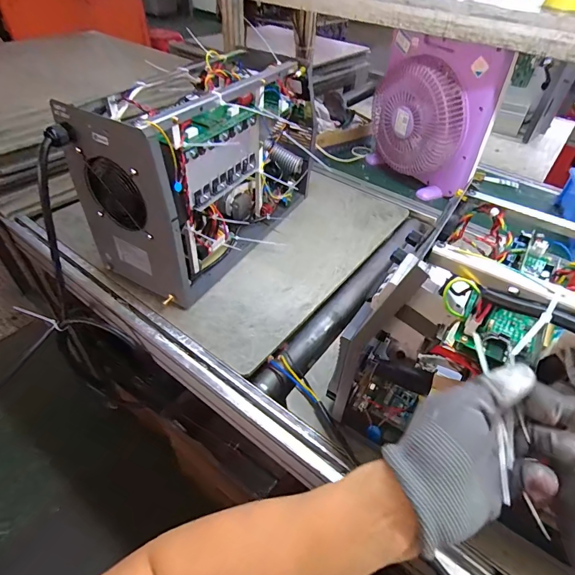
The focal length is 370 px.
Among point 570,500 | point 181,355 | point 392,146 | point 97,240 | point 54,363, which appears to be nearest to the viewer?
point 570,500

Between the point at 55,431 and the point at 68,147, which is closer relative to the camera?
the point at 68,147

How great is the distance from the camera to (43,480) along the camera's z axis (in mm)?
1175

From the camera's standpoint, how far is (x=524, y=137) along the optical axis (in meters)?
1.243

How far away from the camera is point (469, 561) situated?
0.419 metres

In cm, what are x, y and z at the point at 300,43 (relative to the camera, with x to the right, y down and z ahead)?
(4.4, -80.5, 123.4)

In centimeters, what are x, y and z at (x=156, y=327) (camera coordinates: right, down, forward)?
(-21.5, 6.5, 61.5)

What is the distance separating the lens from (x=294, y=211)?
0.872m

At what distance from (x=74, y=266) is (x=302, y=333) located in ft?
1.501

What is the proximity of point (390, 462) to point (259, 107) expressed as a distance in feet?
2.044

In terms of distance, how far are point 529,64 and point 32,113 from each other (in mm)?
1452

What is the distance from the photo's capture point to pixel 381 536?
0.228m

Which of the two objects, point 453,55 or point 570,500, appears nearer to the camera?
point 570,500

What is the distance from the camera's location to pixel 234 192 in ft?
2.496

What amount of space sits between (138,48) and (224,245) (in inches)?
41.98

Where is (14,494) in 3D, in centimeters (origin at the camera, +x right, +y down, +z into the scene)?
(-81.9, 62.2, 112.0)

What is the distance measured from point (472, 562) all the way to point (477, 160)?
78.8 centimetres

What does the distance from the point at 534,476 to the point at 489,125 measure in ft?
2.650

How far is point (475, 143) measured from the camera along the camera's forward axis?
84.4 cm

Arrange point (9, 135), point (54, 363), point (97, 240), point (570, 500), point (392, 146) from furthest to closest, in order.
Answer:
point (54, 363), point (392, 146), point (9, 135), point (97, 240), point (570, 500)

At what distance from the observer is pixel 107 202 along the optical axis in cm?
56.0

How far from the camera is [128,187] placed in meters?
0.523
